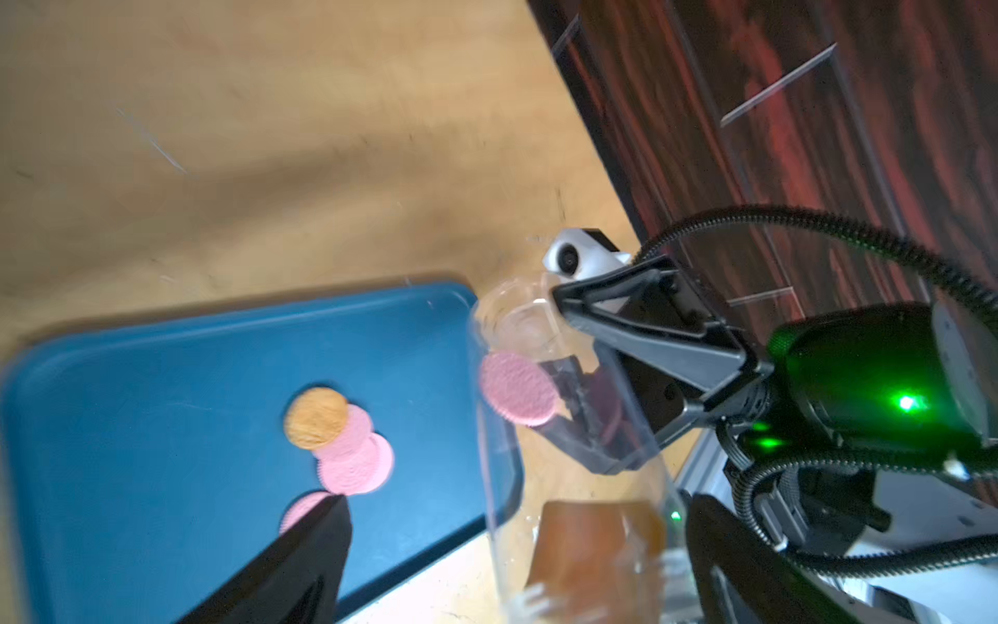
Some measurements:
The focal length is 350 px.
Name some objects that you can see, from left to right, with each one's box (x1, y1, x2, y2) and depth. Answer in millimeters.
- blue tray: [0, 283, 484, 624], 220 mm
- orange round disc: [284, 387, 348, 450], 267 mm
- pink round disc: [312, 405, 373, 461], 280 mm
- pink round disc: [318, 435, 379, 496], 270 mm
- pink round disc: [356, 434, 395, 494], 288 mm

